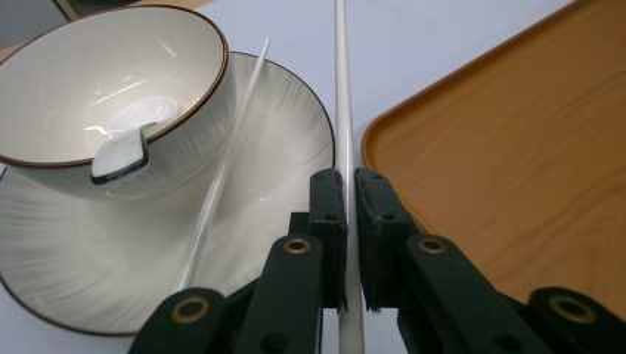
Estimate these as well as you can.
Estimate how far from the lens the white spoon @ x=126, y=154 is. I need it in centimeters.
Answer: The camera is 9.9 cm from the white spoon @ x=126, y=154.
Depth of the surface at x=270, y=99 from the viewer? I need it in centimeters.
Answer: I'd estimate 21.4 cm.
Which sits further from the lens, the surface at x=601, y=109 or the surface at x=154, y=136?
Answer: Farther: the surface at x=601, y=109
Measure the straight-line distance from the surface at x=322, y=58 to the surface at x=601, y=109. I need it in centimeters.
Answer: Straight line: 19.8 cm.
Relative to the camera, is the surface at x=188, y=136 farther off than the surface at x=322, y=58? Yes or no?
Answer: No.
